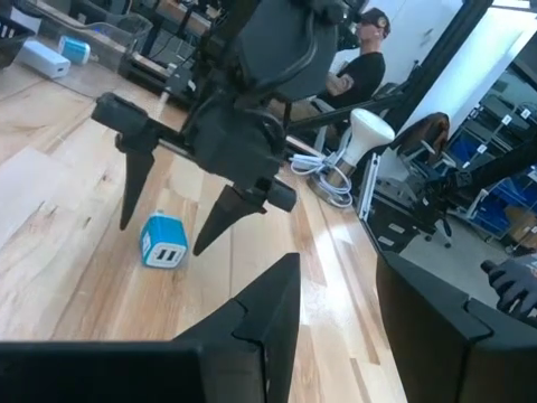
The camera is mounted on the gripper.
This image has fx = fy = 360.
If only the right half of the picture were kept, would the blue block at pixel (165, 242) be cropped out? Yes.
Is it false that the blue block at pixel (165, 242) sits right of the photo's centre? Yes.
